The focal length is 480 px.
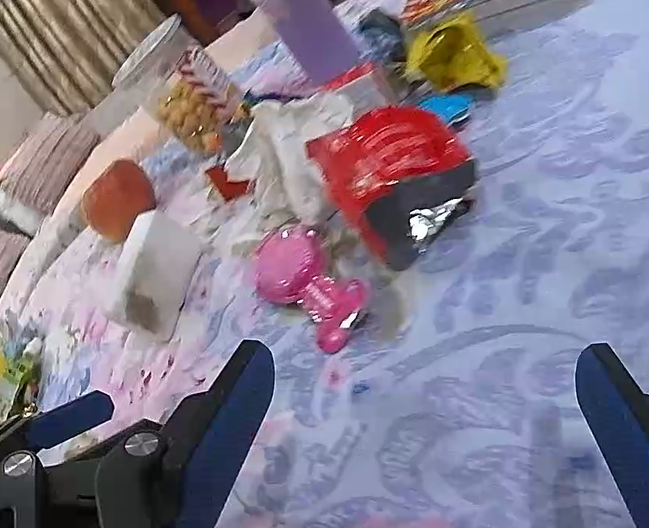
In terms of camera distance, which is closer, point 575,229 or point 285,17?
point 575,229

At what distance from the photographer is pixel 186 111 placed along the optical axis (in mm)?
484

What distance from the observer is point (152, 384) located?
0.285 metres

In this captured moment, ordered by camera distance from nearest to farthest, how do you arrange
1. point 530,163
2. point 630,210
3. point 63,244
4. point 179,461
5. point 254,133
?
point 179,461
point 630,210
point 530,163
point 254,133
point 63,244

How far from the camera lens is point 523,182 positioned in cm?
19.7

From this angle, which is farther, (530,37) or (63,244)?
(63,244)

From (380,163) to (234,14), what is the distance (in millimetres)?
3392

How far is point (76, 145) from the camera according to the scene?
2.285 meters

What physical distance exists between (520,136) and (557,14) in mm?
155

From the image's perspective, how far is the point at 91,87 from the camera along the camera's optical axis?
2.513 meters

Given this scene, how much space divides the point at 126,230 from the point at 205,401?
460 mm

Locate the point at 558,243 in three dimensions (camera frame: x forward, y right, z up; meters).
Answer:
(0.165, 0.088, 0.007)

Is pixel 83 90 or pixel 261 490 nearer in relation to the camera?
pixel 261 490

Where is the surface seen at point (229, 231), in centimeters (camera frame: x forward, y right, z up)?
(34.7, -7.1, 2.3)

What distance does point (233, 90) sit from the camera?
50.2cm

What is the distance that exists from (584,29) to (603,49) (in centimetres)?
4.1

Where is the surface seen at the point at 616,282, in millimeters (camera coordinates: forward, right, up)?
(139, 97, -8)

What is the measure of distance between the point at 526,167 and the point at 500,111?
0.193 feet

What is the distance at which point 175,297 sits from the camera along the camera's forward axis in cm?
32.0

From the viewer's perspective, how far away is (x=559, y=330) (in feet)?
0.476

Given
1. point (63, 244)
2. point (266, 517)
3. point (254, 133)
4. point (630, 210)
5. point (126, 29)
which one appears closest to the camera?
point (630, 210)

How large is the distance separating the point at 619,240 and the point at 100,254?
1.753 feet

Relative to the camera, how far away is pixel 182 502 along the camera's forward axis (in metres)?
0.072
